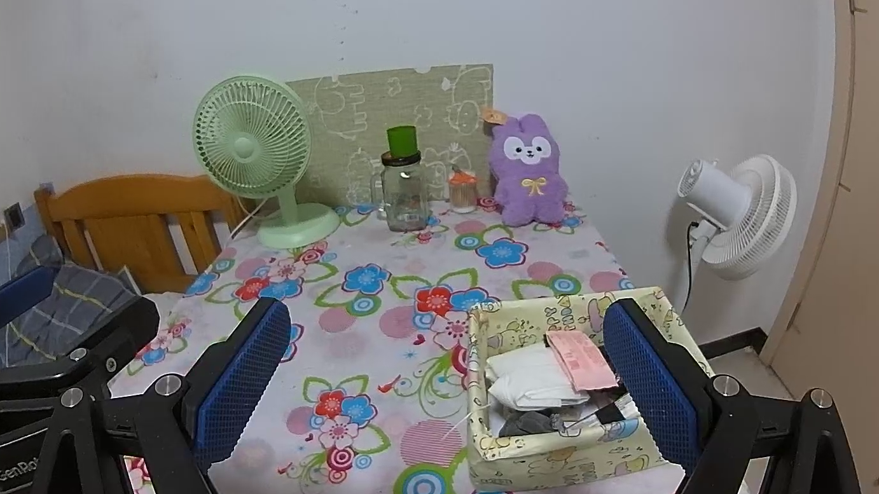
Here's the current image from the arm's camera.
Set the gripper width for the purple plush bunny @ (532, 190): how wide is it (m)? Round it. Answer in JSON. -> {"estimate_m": 0.12}
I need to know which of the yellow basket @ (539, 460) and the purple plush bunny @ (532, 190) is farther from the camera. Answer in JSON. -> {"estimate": "purple plush bunny"}
